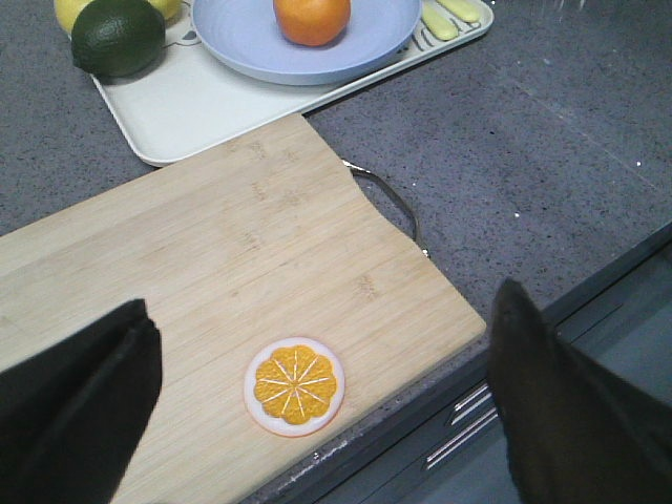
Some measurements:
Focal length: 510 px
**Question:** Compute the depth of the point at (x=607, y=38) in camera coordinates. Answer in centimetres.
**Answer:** 51.5

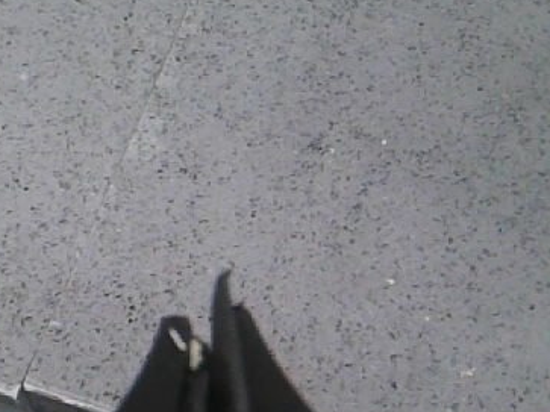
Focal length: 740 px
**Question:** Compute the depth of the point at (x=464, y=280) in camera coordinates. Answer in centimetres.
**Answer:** 32.8

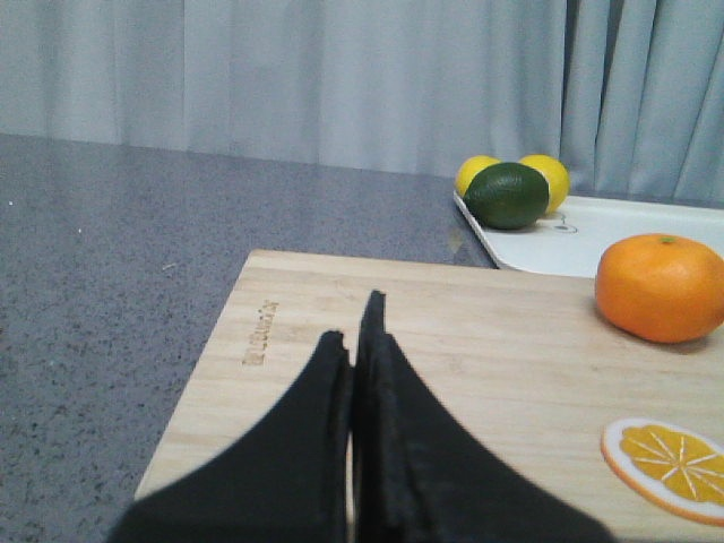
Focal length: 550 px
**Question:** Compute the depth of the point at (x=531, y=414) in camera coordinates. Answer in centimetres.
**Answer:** 25.3

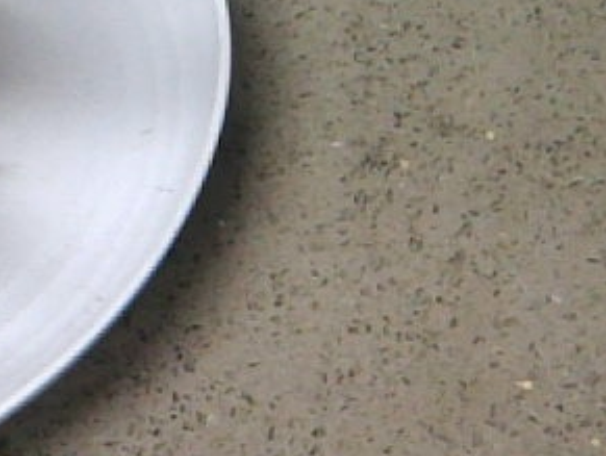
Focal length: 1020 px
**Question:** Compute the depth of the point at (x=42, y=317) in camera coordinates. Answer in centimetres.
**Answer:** 24.6

